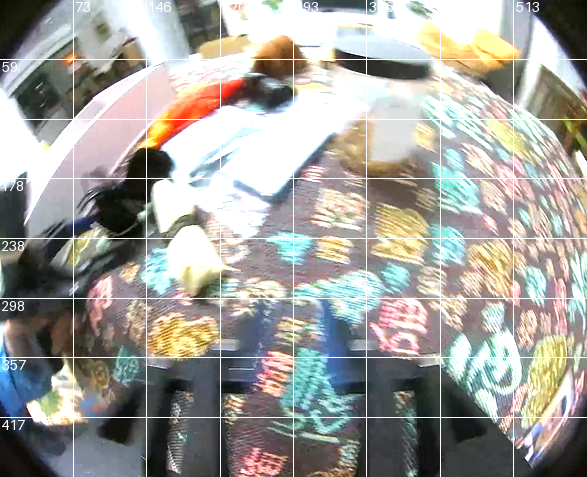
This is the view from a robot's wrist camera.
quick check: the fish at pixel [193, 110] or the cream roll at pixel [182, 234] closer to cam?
cream roll
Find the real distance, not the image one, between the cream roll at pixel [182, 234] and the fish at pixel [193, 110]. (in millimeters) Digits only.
200
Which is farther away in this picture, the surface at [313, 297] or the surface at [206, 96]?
surface at [206, 96]
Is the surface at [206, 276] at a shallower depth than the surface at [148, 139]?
Yes
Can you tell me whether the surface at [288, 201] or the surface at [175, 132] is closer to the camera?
surface at [288, 201]
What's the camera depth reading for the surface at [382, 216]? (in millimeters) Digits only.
189
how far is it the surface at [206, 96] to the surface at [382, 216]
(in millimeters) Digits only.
296
